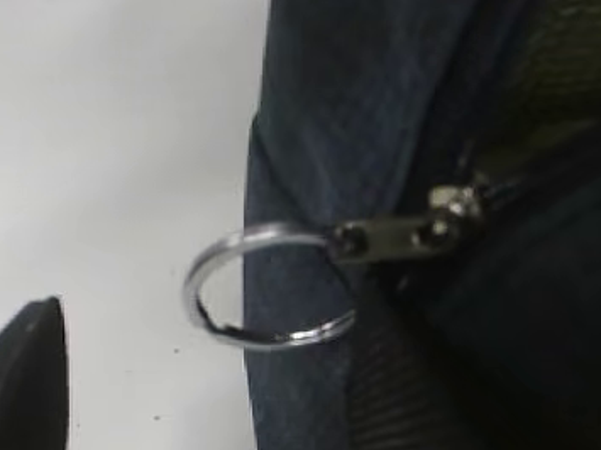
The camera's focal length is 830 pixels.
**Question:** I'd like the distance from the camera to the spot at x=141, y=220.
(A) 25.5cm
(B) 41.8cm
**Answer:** (A)

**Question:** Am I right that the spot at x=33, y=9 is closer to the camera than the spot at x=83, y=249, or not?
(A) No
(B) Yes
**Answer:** (A)

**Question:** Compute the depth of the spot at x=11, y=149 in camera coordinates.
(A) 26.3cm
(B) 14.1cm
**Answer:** (A)

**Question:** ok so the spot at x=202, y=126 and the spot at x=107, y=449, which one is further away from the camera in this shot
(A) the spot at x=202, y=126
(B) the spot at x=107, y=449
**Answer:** (A)

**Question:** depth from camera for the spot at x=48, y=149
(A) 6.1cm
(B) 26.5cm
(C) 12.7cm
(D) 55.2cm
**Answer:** (B)

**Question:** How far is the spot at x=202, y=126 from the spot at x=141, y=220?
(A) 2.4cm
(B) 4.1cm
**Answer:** (B)

